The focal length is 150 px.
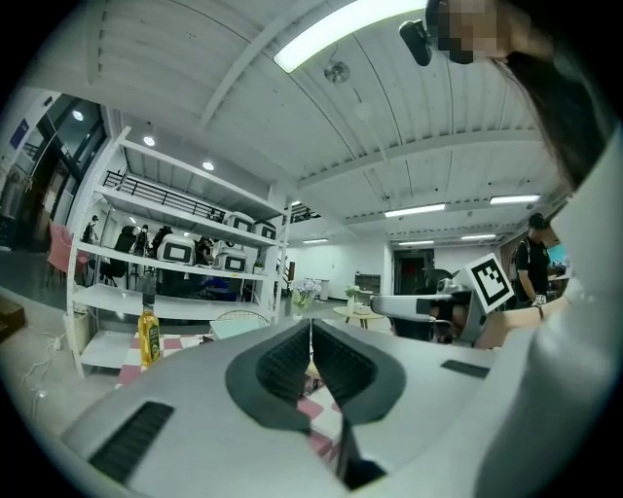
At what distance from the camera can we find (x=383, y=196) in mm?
2940

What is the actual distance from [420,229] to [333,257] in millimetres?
3137

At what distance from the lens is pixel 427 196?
2.568 meters

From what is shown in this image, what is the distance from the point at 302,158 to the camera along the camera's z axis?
2.180 metres

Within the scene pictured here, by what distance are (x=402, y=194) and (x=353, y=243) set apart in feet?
8.189

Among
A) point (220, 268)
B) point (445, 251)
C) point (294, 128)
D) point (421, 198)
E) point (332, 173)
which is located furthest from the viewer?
point (445, 251)

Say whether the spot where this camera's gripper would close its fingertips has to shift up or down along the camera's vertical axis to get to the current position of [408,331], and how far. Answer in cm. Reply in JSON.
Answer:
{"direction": "down", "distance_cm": 5.4}

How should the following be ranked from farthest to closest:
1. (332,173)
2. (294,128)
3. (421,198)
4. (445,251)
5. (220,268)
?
(445,251) > (421,198) > (332,173) > (294,128) > (220,268)

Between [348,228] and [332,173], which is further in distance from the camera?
[348,228]

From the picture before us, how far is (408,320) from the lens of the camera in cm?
14.2

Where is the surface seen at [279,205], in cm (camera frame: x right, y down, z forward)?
(-52.8, -74.8, 245.0)

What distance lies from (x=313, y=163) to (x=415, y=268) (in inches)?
196.38

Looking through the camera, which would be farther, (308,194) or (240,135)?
(308,194)

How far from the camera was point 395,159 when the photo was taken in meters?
1.697

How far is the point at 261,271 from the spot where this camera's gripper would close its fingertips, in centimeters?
181.6

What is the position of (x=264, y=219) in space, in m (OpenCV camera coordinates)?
(-0.680, -0.438, 2.088)

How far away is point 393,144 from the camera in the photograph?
1.663 m

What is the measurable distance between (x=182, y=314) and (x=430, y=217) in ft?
17.123

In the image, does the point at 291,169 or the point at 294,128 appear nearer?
the point at 294,128

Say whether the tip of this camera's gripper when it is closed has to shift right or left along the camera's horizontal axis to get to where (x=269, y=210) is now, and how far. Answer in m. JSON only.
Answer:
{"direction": "left", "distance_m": 0.526}

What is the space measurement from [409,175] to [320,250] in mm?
3846

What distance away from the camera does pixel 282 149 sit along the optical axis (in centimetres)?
201.4

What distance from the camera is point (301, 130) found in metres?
1.666

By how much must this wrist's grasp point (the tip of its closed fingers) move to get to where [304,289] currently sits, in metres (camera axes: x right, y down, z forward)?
(-0.036, 0.129, 0.536)

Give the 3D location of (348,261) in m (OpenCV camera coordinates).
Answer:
(1.315, 0.418, 4.922)

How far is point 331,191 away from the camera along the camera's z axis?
301.6cm

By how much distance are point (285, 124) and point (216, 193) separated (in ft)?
4.121
